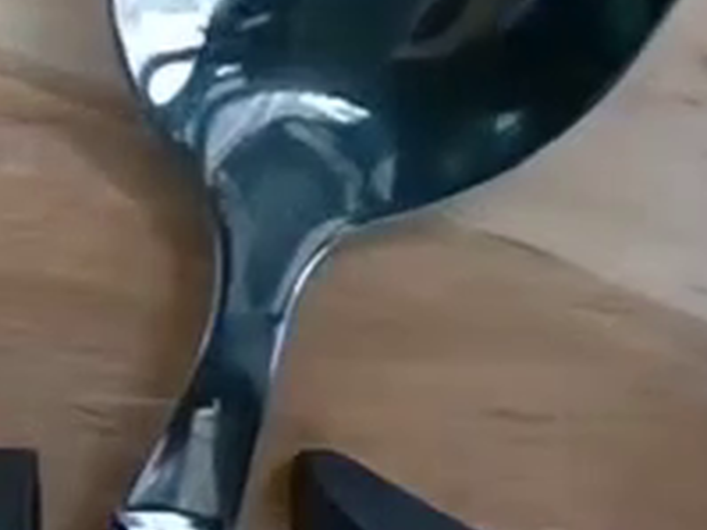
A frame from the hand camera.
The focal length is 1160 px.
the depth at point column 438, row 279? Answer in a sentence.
The camera sees point column 438, row 279 at a depth of 4.4 inches.
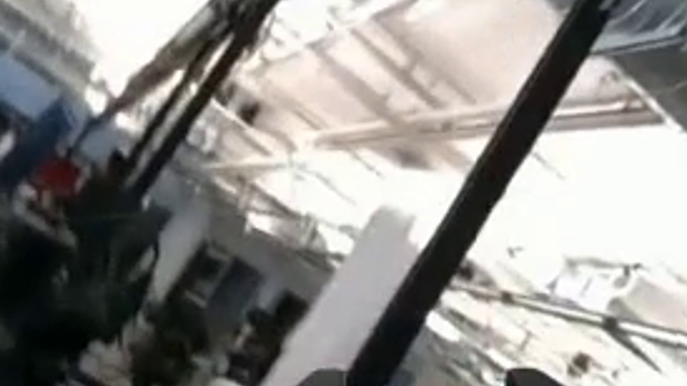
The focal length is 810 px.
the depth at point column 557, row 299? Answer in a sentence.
The camera sees point column 557, row 299 at a depth of 209.9 inches.
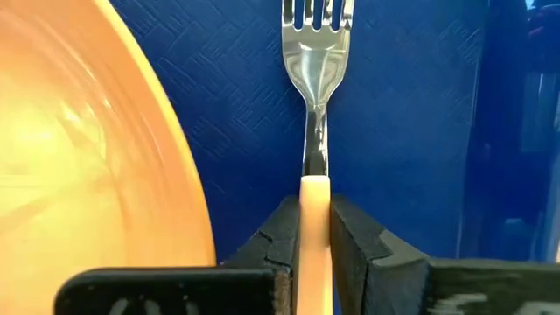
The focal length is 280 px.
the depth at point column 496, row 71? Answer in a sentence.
The camera sees point column 496, row 71 at a depth of 4.0 inches.
